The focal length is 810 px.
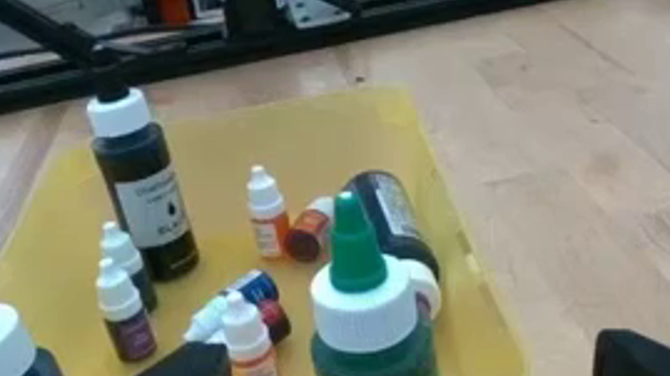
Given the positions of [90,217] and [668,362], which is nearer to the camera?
[668,362]

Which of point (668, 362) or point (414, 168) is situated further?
point (414, 168)

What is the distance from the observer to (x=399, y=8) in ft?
2.363

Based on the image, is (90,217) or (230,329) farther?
(90,217)

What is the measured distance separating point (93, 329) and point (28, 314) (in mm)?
56

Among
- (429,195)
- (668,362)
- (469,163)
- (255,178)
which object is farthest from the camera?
(469,163)

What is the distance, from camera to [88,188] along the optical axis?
1.353 feet

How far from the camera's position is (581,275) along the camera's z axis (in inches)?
14.25

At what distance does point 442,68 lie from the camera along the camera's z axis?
62.3 cm

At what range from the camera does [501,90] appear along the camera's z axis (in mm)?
564

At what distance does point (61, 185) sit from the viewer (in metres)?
0.400

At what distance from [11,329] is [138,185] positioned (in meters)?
0.173

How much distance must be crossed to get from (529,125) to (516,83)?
0.241 ft

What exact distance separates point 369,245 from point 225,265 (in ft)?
0.784

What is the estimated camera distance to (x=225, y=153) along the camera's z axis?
1.379 ft

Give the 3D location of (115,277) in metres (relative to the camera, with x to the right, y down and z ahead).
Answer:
(-0.090, 0.037, 0.332)

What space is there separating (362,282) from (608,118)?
13.95 inches

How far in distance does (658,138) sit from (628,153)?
0.086ft

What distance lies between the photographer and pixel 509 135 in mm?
498

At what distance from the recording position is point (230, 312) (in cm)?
29.4

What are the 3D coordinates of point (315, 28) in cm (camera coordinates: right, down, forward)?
(-1.7, -13.8, 71.1)

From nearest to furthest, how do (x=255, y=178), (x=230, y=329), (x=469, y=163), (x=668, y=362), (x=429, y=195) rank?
(x=668, y=362), (x=230, y=329), (x=429, y=195), (x=255, y=178), (x=469, y=163)

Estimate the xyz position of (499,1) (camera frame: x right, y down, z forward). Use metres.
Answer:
(0.145, -0.164, 0.721)
